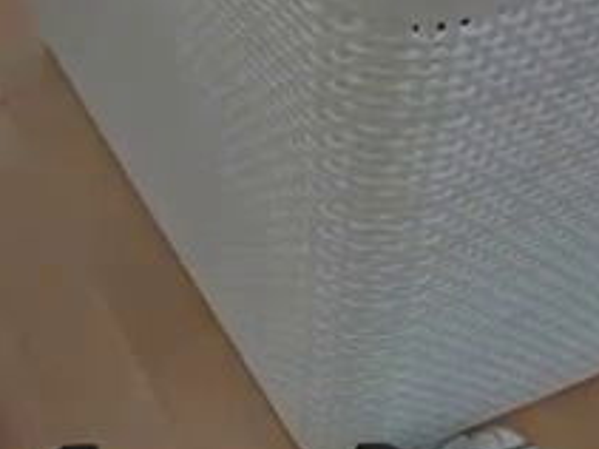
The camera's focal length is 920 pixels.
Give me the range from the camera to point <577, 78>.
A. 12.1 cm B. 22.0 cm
B
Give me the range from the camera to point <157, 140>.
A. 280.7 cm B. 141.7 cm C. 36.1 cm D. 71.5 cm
C
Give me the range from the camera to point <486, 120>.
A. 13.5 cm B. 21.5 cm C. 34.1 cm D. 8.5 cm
B
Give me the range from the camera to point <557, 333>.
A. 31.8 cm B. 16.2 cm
A
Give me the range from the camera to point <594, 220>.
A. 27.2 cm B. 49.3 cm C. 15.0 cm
A
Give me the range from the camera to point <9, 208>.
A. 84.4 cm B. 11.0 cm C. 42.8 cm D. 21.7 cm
C
